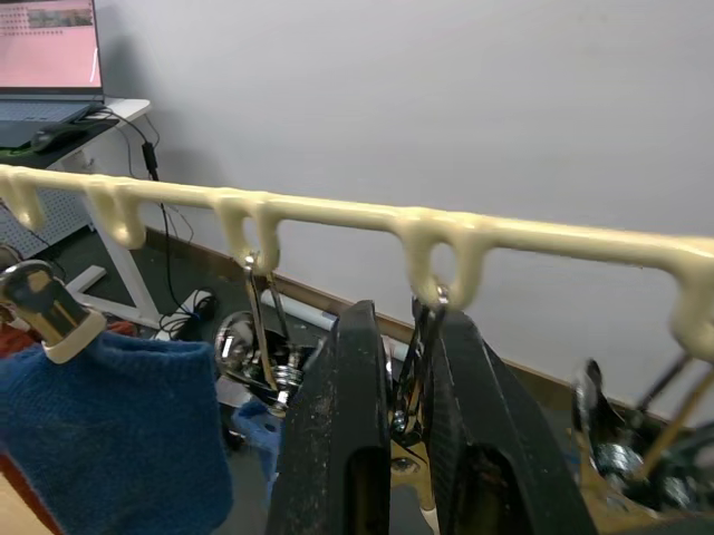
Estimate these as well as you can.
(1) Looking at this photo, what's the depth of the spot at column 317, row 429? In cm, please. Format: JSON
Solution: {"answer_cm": 6.5}
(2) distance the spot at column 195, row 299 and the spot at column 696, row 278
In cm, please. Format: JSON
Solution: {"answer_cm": 127.2}
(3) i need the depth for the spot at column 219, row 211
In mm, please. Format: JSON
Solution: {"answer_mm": 92}
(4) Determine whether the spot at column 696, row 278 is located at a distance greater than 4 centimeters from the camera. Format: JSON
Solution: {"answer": true}
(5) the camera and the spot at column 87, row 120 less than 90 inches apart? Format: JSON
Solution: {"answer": true}
